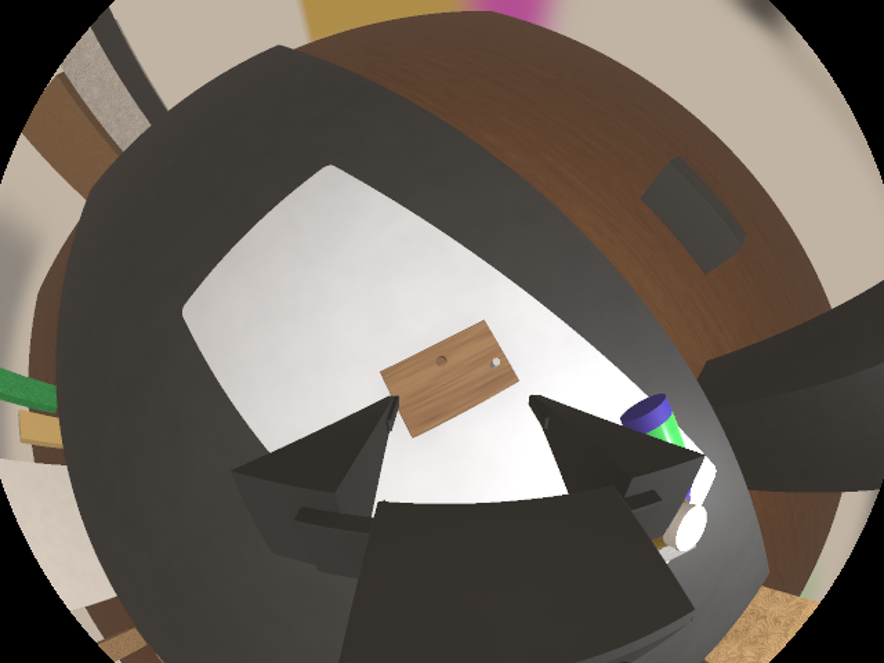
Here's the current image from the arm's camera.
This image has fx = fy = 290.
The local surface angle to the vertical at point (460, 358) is 90°.
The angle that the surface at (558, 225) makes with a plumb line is 90°.
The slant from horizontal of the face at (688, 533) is 0°.
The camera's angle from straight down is 17°.
